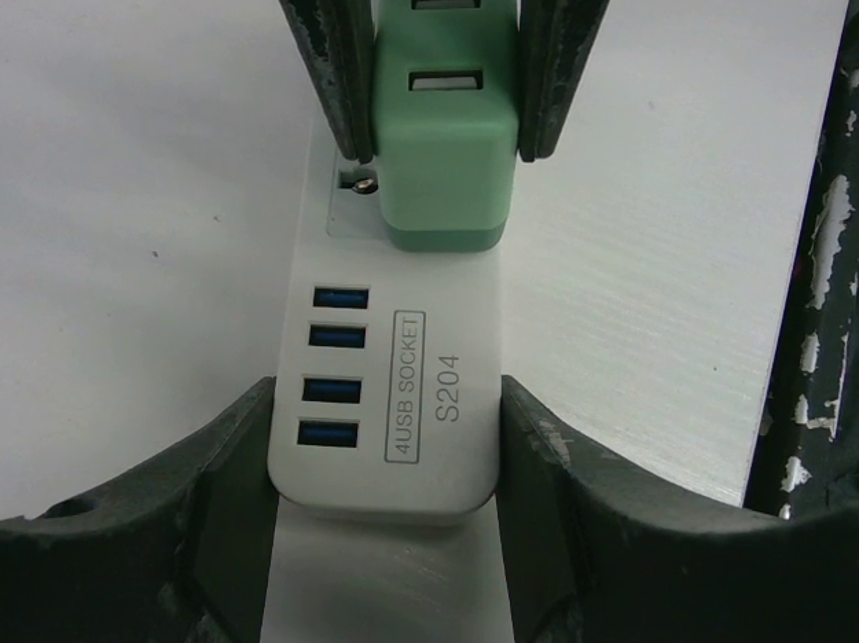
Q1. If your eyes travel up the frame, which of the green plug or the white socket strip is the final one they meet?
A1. the green plug

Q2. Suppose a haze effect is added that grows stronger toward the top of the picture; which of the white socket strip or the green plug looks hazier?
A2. the green plug

